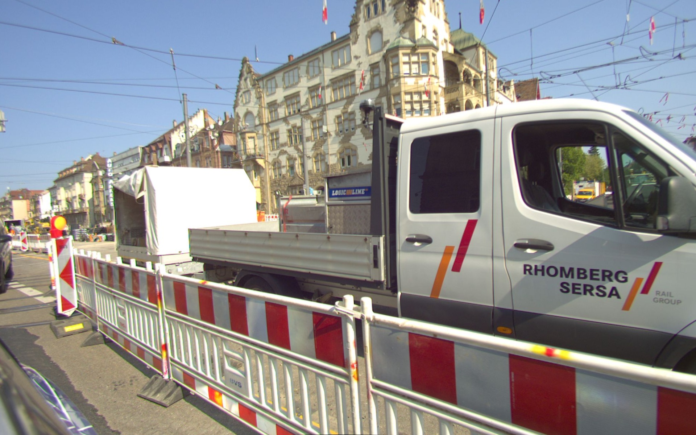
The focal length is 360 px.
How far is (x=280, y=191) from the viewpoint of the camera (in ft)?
16.0

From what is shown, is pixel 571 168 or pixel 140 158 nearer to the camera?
pixel 571 168

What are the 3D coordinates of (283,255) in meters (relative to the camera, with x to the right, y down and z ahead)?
(-0.65, 0.41, 3.97)

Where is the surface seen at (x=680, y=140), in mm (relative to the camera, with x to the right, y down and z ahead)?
(1943, -426, 2078)

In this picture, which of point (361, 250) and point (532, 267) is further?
point (361, 250)

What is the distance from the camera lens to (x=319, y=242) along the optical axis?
3.67 metres

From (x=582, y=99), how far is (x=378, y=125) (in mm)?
1493

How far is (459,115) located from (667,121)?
1263mm

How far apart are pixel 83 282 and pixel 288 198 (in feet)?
23.8

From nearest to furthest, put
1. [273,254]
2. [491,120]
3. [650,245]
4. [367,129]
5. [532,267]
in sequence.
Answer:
[650,245], [532,267], [491,120], [367,129], [273,254]

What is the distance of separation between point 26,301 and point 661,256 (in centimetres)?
984

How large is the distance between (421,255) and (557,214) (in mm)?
1039

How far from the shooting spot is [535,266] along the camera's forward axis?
242cm

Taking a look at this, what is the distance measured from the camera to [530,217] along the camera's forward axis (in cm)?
251

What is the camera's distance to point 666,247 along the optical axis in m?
2.08

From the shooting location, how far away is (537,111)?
253 cm

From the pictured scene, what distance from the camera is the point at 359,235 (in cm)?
349

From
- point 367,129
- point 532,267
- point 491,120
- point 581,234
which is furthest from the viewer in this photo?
point 367,129

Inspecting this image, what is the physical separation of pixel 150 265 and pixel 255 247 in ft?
12.6

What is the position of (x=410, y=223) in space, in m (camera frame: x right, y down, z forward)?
(0.58, 0.06, 3.11)

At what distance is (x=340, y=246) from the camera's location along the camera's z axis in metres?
3.49

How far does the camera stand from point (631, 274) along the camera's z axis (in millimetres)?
2167

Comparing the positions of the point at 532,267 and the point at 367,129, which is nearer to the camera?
the point at 532,267
